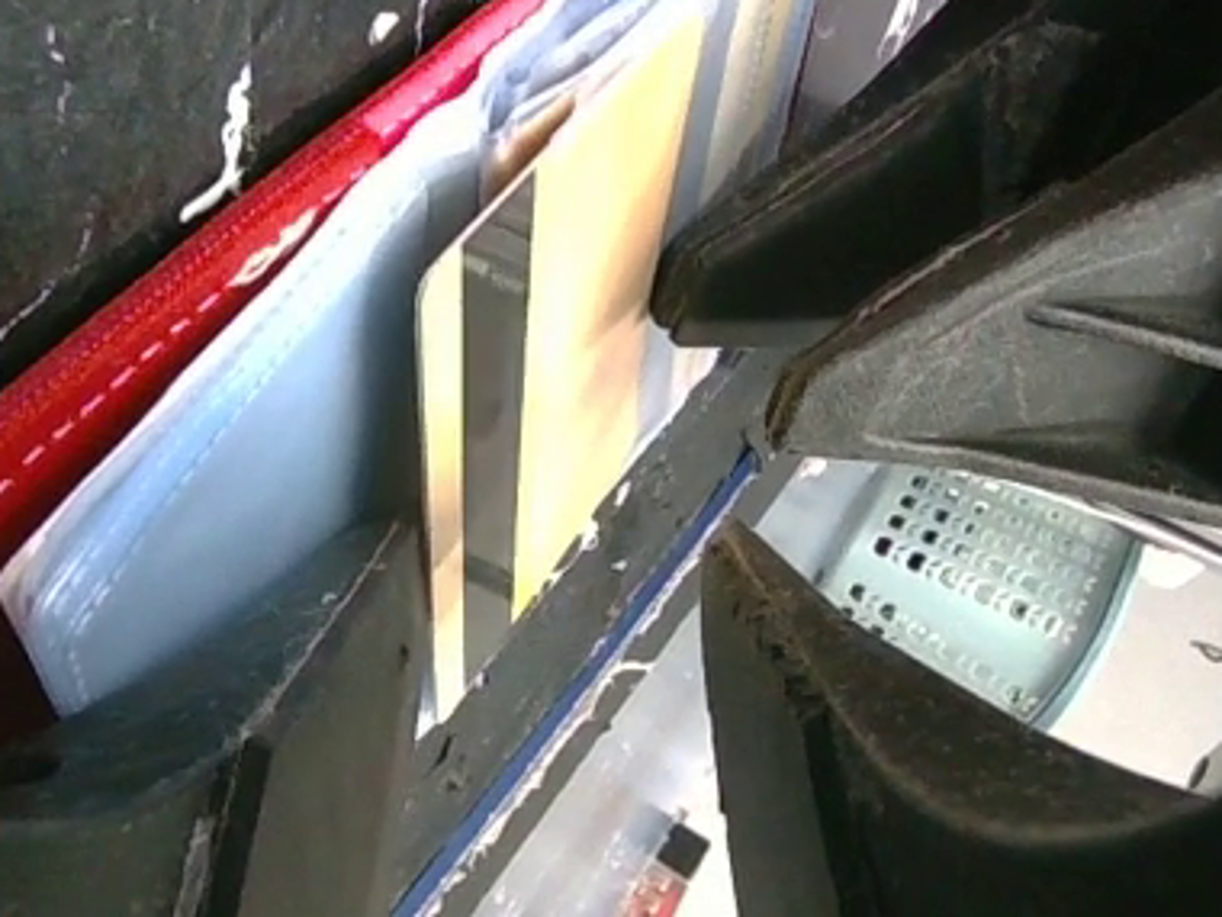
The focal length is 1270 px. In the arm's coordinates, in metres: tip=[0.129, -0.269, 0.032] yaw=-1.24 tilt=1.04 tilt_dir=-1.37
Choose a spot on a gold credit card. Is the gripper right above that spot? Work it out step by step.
Gold credit card: pixel (574, 333)
Where the gripper would land: (484, 505)
Gap right in the image ≈ 0.021 m
Gap up in the image ≈ 0.011 m
Image right, in the arm's axes = (cos(yaw), sin(yaw)) = (cos(-1.24), sin(-1.24)) = (0.325, -0.946)
Image up, in the arm's axes = (-sin(yaw), cos(yaw)) = (0.946, 0.325)
Move = gap right × image right + gap up × image up = 0.021 × (0.325, -0.946) + 0.011 × (0.946, 0.325) = (0.017, -0.016) m
Goal = tip + move = (0.129, -0.269) + (0.017, -0.016) = (0.146, -0.285) m
Length of the move = √(0.017² + (-0.016)²) = 0.023 m
Lined up (within 0.02 m)? 0.023 ≥ 0.02, so no
